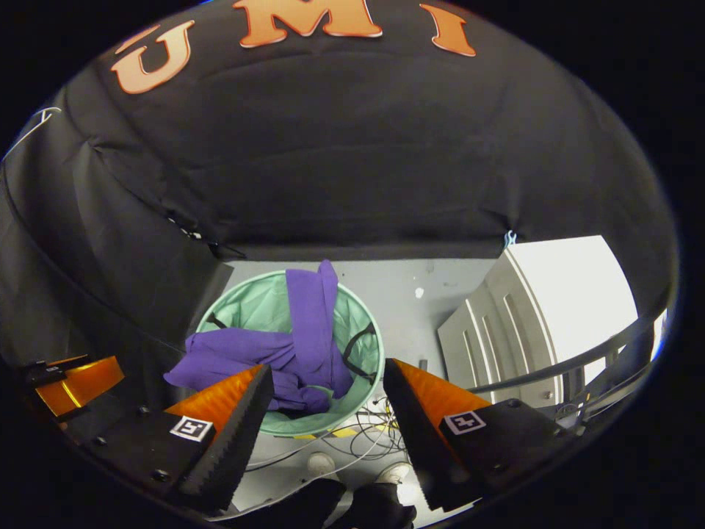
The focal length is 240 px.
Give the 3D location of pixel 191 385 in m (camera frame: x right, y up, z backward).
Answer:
(-0.324, -0.287, -0.343)

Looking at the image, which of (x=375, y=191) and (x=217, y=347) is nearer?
(x=217, y=347)

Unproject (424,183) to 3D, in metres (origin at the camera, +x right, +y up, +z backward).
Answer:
(0.298, 0.366, -0.870)

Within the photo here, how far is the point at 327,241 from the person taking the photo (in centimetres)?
120.0

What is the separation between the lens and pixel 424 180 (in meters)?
0.853

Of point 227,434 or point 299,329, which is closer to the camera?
point 227,434

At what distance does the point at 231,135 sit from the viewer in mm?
590

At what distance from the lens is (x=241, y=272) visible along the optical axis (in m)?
1.254

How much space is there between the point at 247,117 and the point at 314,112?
0.209 m

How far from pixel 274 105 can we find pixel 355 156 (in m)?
0.340

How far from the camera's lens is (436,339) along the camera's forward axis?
1019 millimetres

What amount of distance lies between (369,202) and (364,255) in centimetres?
40.1

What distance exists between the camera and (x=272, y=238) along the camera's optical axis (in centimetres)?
115.1

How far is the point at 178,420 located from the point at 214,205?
1.049m

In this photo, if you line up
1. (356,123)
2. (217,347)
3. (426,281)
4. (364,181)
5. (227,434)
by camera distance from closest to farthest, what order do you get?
(227,434) < (217,347) < (356,123) < (364,181) < (426,281)

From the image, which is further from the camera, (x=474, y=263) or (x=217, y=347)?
(x=474, y=263)

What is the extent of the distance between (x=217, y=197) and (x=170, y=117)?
46.5 centimetres

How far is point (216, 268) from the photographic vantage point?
3.664ft

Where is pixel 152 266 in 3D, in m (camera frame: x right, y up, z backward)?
(-0.848, -0.002, -0.744)

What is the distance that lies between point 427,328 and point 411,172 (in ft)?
2.578

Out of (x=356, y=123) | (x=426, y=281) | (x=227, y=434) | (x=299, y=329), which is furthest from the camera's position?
(x=426, y=281)

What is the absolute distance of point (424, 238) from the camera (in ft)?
3.979

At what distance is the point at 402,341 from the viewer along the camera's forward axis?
1.029 m
